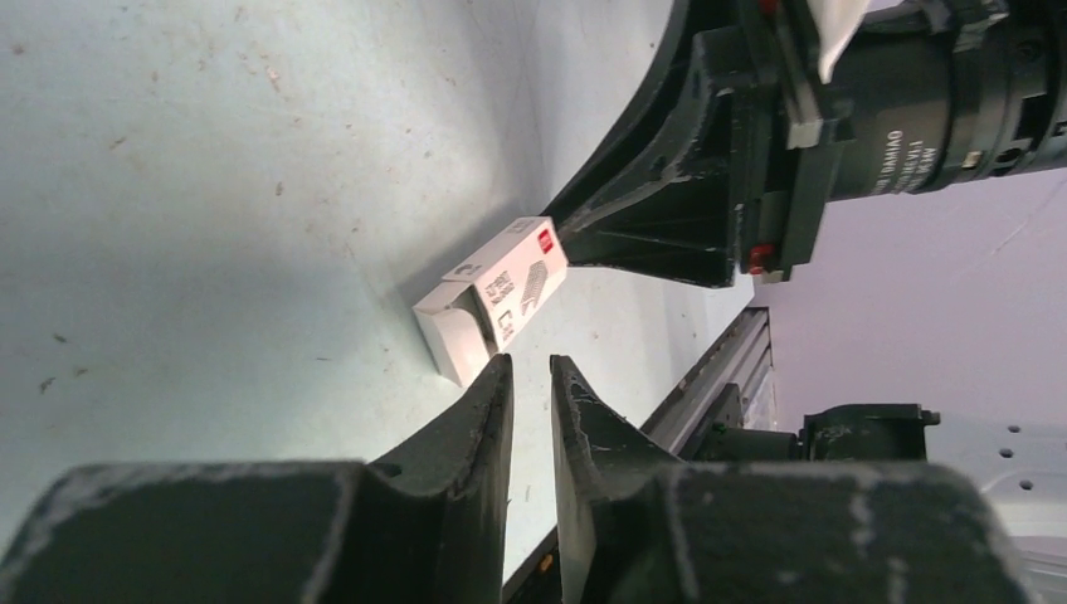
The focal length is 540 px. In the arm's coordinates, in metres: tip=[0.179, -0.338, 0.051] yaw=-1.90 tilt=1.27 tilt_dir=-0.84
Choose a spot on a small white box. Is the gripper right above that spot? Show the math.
Small white box: at (476, 311)
Going straight down, the gripper lands at: (406, 368)
Gap right in the image ≈ 0.017 m
Gap up in the image ≈ 0.018 m
Image right, in the arm's axes = (cos(yaw), sin(yaw)) = (cos(-1.90), sin(-1.90)) = (-0.323, -0.946)
Image up, in the arm's axes = (-sin(yaw), cos(yaw)) = (0.946, -0.323)
Move = gap right × image right + gap up × image up = 0.017 × (-0.323, -0.946) + 0.018 × (0.946, -0.323) = (0.012, -0.022) m
New position = tip + move = (0.179, -0.338) + (0.012, -0.022) = (0.191, -0.360) m
Distance to move = √(0.012² + (-0.022)²) = 0.025 m
Lined up (within 0.02 m)? 0.025 ≥ 0.02, so no
